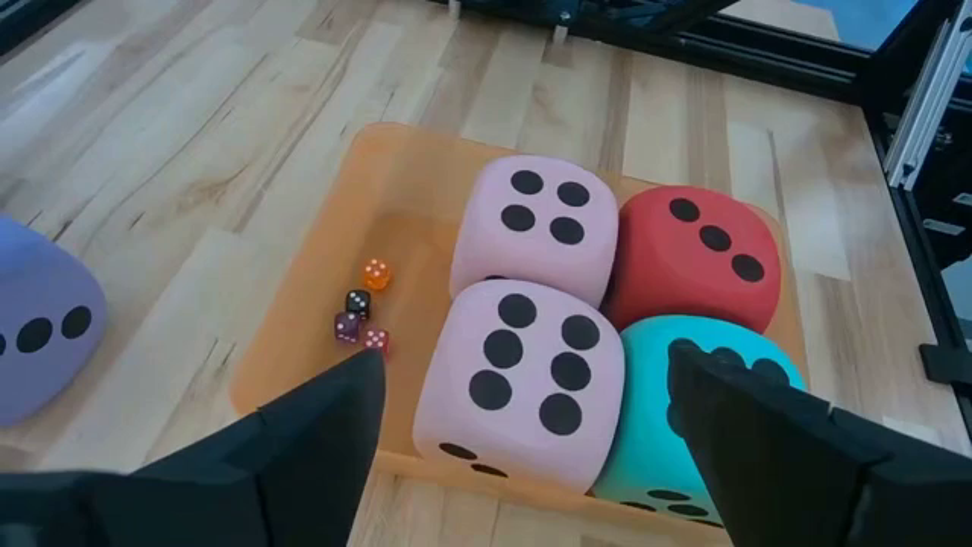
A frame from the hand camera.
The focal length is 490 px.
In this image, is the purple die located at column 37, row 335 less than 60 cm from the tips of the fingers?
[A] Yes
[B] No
[A] Yes
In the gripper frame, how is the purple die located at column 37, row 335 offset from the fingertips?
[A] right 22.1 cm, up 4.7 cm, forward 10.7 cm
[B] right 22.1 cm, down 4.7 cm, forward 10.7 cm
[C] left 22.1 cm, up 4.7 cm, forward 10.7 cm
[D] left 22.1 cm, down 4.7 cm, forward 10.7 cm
[D] left 22.1 cm, down 4.7 cm, forward 10.7 cm
